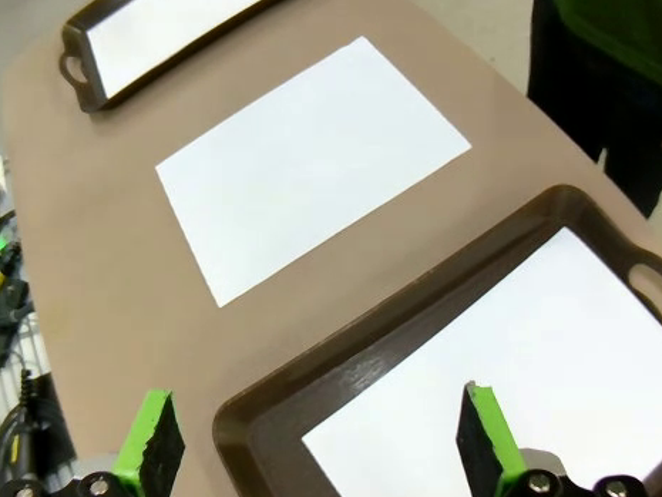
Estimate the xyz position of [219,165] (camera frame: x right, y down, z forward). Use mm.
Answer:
(-124, -92, 561)

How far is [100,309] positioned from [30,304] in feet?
0.896

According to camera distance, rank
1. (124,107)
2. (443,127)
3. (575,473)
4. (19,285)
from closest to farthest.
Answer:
(575,473), (443,127), (124,107), (19,285)

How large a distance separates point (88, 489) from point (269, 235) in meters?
0.418

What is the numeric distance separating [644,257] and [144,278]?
488 mm

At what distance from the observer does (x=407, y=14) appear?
0.590 meters

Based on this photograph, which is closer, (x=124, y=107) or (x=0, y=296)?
(x=124, y=107)

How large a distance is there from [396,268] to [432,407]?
13.0cm

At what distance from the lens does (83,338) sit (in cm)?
51.7

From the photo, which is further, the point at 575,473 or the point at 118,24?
the point at 118,24

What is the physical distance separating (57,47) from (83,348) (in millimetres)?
573

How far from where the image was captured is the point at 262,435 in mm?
424

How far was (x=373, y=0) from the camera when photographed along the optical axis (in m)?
0.615

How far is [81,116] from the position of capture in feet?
2.198

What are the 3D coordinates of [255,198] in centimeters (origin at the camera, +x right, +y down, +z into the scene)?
(-7.8, -5.2, 53.1)

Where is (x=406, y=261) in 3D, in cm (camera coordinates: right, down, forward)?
(6.8, 1.2, 46.4)

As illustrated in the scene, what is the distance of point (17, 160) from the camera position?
672mm

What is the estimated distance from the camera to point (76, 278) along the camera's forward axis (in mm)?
552

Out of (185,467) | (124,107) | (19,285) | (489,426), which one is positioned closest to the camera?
(489,426)

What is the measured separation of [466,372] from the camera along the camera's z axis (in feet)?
1.328

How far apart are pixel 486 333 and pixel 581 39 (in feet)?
1.512

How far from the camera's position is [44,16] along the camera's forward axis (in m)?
2.684

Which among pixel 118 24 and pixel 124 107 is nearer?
pixel 124 107
